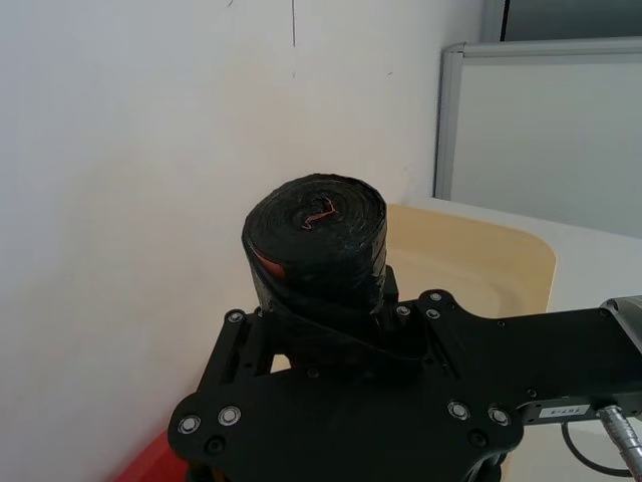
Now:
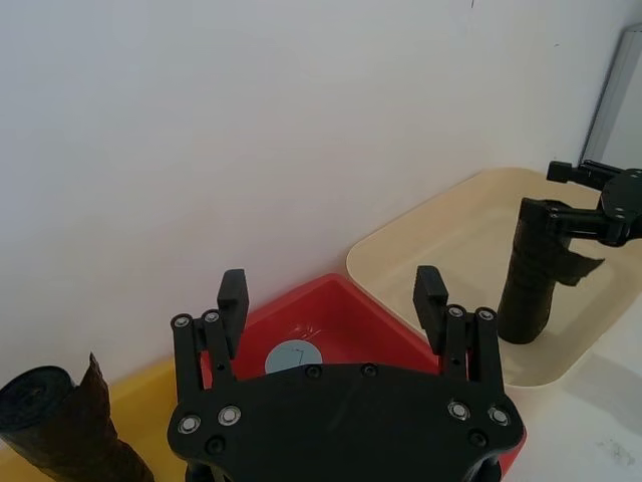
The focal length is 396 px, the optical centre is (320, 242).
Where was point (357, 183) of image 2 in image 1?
[200, 269]
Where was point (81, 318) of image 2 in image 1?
out of view
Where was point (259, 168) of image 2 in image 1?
[27, 302]
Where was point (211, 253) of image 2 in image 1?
out of view
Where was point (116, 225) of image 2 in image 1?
out of view
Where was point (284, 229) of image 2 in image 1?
[101, 366]
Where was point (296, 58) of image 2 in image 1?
[51, 132]
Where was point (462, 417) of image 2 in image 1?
on the gripper
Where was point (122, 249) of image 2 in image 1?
out of view
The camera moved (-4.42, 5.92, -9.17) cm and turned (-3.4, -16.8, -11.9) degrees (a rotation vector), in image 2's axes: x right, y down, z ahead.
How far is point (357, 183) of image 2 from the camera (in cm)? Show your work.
In image 1: (200, 269)
Lens distortion: small
Without the rotation = (200, 269) rotated by (3.4, 16.8, 11.9) degrees = (318, 232)
Parallax in y = 232 − 183 = 49 px
Pixels from centre = 232 − 242 = -10 px
Depth = (focal length × move down − pixels from centre × move ahead) ÷ parallax = (396 × 5.92 − (-10) × (-9.17)) ÷ 49 = (2344.32 − 91.7) ÷ 49 = 2252.62 ÷ 49 = 46.0 cm
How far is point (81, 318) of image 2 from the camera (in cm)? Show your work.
In image 1: out of view, so can't triangulate
Depth by eye ≈ 30.0 cm
